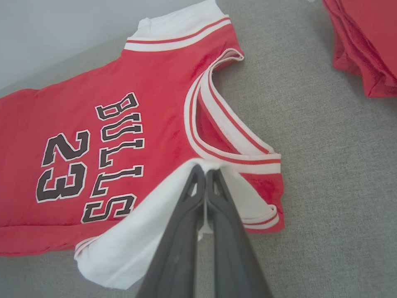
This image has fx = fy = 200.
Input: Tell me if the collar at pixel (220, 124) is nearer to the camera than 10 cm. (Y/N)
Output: N
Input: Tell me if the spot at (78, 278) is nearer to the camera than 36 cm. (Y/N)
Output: Y
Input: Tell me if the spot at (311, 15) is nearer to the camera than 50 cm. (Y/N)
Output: Y
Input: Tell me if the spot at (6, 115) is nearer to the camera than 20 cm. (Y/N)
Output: N
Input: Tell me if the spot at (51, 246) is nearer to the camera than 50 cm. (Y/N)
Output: Y
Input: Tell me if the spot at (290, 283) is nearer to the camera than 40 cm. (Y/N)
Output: Y
